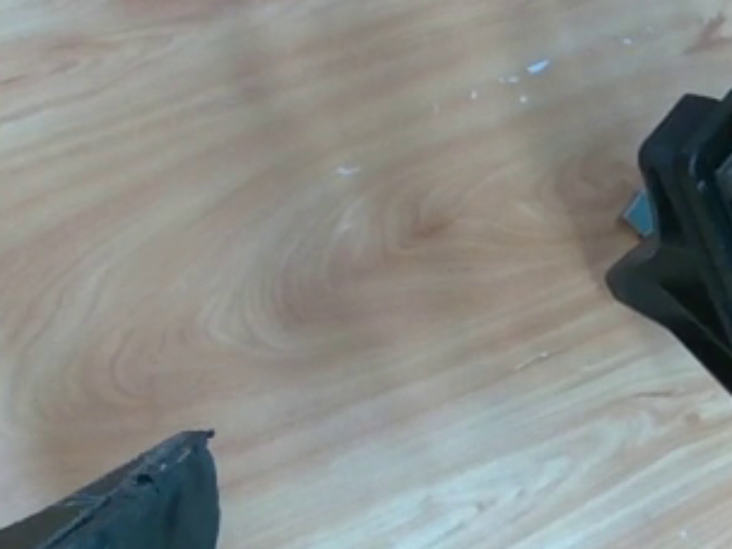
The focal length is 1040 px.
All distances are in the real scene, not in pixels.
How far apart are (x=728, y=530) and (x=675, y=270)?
125 mm

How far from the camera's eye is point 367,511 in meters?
0.330

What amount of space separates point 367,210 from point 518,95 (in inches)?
2.72

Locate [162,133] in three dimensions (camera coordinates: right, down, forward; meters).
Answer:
(-0.060, -0.042, 0.328)

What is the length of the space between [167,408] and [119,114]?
0.089 metres

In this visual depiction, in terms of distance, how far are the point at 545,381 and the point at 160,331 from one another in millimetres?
127

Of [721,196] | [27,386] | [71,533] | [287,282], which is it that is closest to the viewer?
[71,533]

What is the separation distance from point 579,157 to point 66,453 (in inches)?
7.60

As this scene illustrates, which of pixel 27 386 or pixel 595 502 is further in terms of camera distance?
pixel 595 502

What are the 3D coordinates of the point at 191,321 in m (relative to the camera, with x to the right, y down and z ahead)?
(-0.051, 0.015, 0.323)

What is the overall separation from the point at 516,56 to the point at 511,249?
0.068 m

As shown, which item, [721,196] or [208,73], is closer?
[721,196]

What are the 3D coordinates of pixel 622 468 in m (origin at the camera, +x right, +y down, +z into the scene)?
(0.090, 0.068, 0.354)

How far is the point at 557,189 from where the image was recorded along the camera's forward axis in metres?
0.360

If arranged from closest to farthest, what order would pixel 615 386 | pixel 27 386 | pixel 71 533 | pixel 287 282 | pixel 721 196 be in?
pixel 71 533, pixel 721 196, pixel 27 386, pixel 287 282, pixel 615 386

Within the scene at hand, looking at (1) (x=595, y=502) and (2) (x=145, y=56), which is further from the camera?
(1) (x=595, y=502)

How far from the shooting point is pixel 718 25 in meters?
0.385

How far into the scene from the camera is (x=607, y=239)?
0.363 meters

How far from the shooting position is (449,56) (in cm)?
35.5

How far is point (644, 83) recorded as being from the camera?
0.374 m

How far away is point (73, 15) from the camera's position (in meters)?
0.325

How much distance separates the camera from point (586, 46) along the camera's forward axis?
1.210 ft

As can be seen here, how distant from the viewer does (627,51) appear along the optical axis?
373mm
